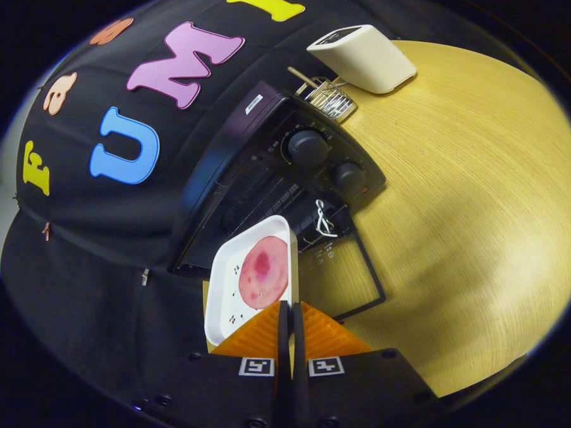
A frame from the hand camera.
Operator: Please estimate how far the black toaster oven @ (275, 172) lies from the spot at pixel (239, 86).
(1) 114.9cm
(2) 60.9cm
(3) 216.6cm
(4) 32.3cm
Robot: (2)
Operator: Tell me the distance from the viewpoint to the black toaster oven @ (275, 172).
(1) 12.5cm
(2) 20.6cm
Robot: (2)
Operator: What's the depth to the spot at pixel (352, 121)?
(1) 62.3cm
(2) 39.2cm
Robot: (2)
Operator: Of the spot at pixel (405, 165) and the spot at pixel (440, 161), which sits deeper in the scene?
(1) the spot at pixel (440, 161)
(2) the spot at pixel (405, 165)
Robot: (2)
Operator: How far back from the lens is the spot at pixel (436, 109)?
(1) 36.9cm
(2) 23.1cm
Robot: (2)
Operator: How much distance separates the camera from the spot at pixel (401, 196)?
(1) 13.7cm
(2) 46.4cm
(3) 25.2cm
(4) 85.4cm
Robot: (3)
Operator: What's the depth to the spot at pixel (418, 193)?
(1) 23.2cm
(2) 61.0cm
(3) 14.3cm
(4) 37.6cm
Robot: (1)
